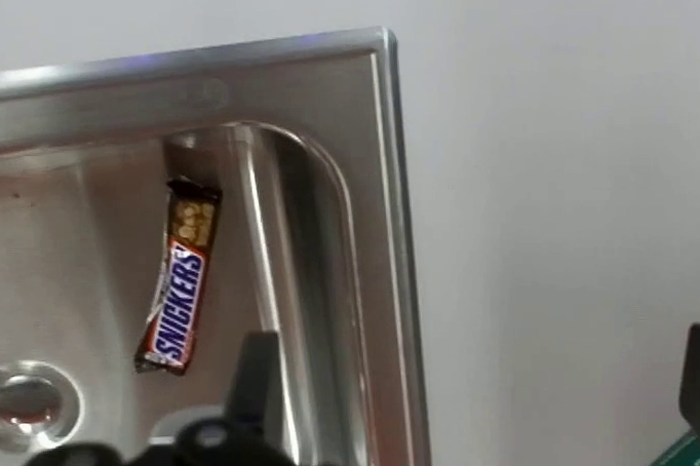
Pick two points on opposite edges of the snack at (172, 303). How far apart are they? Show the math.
Physical span: about 12.7 cm
Opposite edges: (160, 369), (196, 183)
Span in the image = sqrt((196 - 160)^2 + (369 - 183)^2) = 189 px
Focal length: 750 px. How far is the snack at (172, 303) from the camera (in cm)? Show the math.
Depth = focal length * physical span / span in the image = 750 * 12.7 / 189 = 50.4 cm
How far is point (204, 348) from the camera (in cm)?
50.5
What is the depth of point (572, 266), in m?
0.410
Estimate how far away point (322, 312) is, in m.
0.440
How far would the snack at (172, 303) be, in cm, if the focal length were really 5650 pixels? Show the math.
Depth = focal length * physical span / span in the image = 5650 * 12.7 / 189 = 379.7 cm
